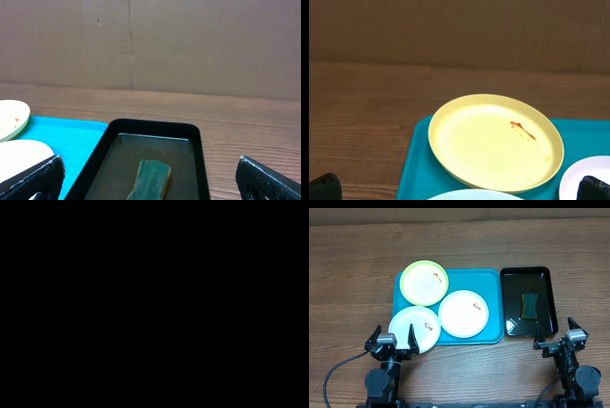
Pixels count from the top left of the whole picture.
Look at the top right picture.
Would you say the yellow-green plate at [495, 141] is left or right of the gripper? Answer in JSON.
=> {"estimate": "right"}
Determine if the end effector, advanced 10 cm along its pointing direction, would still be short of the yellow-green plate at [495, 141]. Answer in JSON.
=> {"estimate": true}
